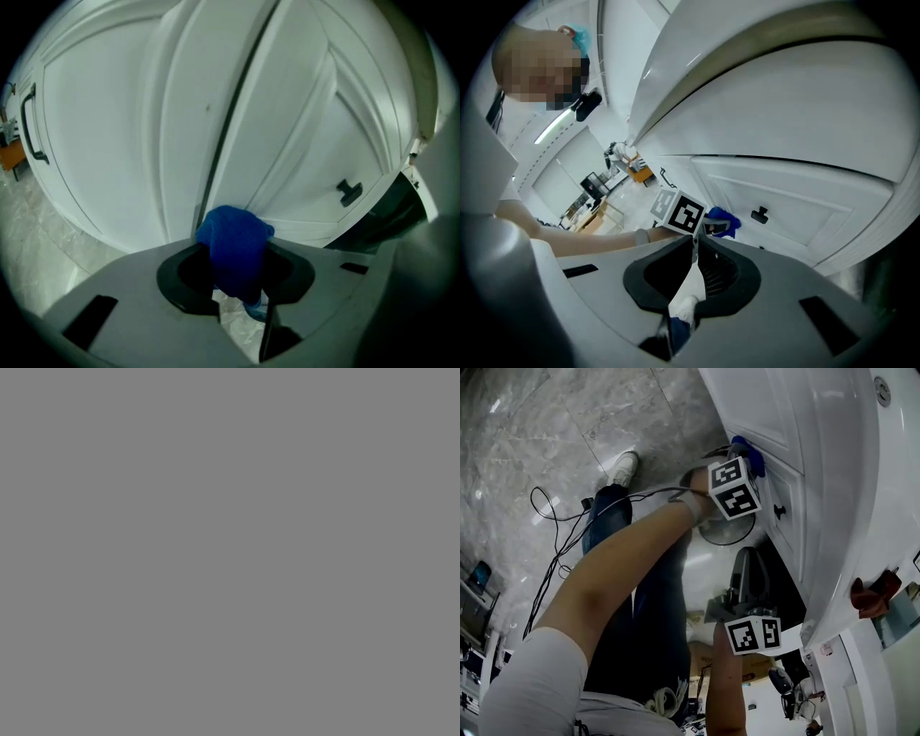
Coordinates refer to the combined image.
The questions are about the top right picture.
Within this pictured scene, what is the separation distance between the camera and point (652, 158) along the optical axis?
0.512 m

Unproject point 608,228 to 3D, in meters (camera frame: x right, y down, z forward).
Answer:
(-1.520, 0.834, 1.585)

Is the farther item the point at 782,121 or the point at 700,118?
the point at 700,118

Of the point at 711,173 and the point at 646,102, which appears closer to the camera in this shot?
the point at 646,102

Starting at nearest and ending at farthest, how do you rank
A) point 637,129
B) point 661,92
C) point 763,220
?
point 661,92 < point 763,220 < point 637,129

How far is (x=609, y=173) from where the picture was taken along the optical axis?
3.612 m

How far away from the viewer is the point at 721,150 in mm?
150

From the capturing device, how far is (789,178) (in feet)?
0.303

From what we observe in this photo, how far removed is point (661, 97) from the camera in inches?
3.79

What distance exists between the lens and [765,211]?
0.167m

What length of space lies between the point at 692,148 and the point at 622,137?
14.901ft

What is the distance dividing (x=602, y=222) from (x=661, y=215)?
146.2 cm

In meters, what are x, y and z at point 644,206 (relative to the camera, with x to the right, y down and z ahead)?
(-0.781, 0.399, 1.645)

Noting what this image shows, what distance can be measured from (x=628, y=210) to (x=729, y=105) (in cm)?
219.4

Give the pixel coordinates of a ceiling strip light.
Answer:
[551, 126]

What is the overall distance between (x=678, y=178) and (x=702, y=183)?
155 millimetres

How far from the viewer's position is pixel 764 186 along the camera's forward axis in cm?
12.8

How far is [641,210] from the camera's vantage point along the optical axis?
1.621 m
